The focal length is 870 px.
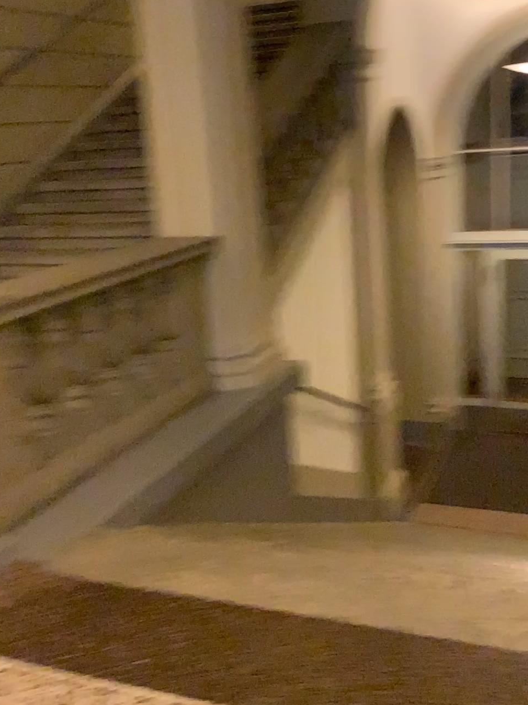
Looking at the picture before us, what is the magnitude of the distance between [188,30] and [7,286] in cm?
190

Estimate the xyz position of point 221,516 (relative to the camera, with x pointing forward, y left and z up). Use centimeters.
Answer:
(423, 21, -79)

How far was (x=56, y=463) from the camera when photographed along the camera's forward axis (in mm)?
3832

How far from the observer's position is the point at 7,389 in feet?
11.7

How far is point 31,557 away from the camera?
318 cm

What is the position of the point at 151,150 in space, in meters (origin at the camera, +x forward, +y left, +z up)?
(4.76, 0.62, 1.11)

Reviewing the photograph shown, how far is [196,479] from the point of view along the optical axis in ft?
15.1

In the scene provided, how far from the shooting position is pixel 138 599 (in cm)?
283

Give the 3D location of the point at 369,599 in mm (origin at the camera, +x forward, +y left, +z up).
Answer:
(2726, -326, -762)

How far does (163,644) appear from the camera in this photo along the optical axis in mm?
2573

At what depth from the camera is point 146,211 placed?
15.9 feet

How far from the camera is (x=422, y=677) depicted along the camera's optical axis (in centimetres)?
234

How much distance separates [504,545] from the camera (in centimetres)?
311

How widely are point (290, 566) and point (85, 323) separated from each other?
67.5 inches

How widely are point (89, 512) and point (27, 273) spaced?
1037mm

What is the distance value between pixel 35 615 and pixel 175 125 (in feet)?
9.25
